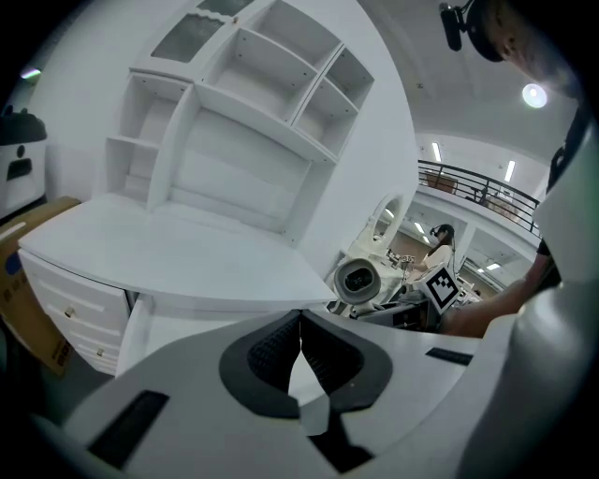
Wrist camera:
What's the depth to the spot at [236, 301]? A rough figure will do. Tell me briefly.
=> Looks like 12 in.
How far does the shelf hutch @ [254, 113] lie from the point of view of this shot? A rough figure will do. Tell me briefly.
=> It's roughly 17 in from the lens.
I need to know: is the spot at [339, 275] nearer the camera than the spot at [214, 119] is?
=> yep
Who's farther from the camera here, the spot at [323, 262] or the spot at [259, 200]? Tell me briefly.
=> I'd go with the spot at [323, 262].
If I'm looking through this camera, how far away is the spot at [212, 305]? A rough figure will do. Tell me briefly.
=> 14 in.
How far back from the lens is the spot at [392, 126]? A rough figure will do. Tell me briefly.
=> Approximately 37 in.
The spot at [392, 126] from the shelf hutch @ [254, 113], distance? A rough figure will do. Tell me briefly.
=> About 50 in.
